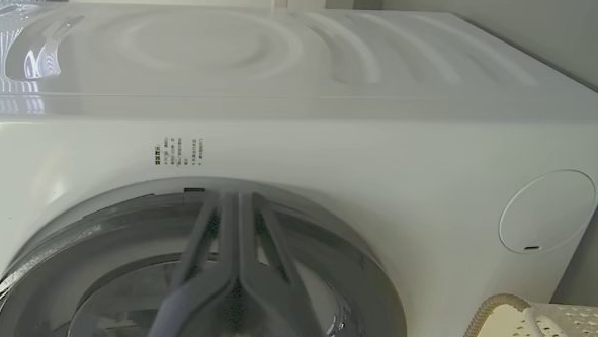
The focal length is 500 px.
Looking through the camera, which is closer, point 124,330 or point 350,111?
point 350,111

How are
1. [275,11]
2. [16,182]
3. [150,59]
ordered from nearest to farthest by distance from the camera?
1. [16,182]
2. [150,59]
3. [275,11]

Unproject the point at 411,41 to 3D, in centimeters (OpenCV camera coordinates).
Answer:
(13.5, -15.3, 61.7)

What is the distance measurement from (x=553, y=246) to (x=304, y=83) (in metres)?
0.33

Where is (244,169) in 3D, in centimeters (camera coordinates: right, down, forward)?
(-5.0, 0.1, 45.7)

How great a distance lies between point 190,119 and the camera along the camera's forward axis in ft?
1.38

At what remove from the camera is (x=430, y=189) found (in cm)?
51.1

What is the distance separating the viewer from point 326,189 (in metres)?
0.49

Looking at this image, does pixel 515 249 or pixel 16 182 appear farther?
pixel 515 249

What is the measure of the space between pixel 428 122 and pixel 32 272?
0.38 metres

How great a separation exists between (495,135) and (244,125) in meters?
0.23

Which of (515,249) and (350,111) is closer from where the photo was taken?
(350,111)

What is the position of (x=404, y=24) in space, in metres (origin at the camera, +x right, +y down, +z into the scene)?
(0.137, -0.189, 0.666)

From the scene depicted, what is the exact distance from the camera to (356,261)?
484 millimetres

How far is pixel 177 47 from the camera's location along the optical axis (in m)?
0.55

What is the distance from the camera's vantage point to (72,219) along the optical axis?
44.0cm

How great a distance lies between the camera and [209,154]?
442mm

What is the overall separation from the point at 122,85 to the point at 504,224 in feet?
1.35

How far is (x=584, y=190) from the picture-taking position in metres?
0.55

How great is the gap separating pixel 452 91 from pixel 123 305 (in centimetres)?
40.4

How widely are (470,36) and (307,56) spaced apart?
0.23 metres

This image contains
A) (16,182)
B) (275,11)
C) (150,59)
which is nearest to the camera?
(16,182)

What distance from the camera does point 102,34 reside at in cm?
55.0
